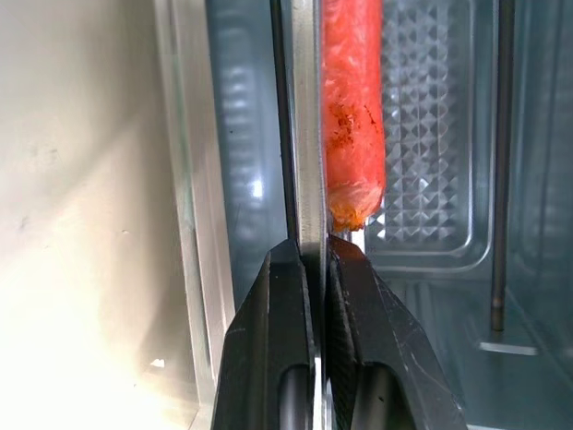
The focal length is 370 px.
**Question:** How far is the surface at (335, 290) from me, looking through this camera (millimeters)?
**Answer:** About 69 mm.

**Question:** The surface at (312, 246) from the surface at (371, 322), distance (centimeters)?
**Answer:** Roughly 2.0 cm.

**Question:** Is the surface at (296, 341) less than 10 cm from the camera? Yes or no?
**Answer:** Yes

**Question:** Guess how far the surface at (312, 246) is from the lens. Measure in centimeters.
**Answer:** 7.6 cm or so.

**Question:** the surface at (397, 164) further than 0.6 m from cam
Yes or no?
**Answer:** No

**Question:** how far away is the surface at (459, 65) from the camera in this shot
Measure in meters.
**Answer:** Maybe 0.257 m.

